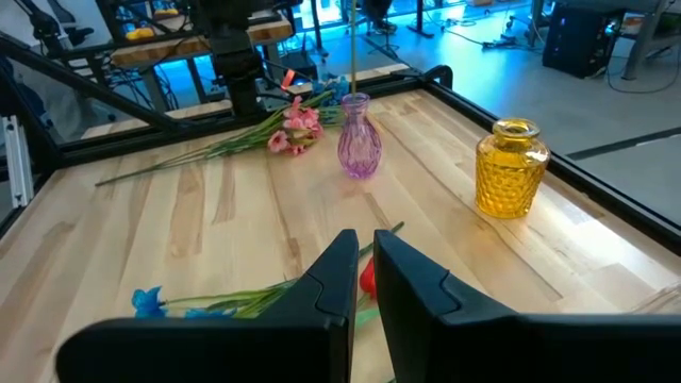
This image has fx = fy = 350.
Is the yellow vase near (512, 161) inside 7 inches of the manipulator's finger tips? True or false?
False
